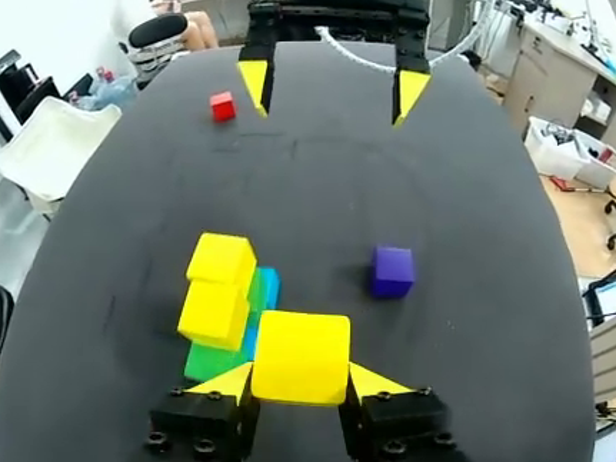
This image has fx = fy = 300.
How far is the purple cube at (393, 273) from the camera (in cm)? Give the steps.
Real span ≈ 4.1 cm
Edge pixels: (393, 248), (393, 298)
Apparent span = 298 - 248 = 50 px
Depth = focal length * real span / apparent span = 300 * 4.1 / 50 = 24.6 cm
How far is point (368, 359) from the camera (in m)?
0.22
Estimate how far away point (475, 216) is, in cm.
28.3
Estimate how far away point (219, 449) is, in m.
0.06
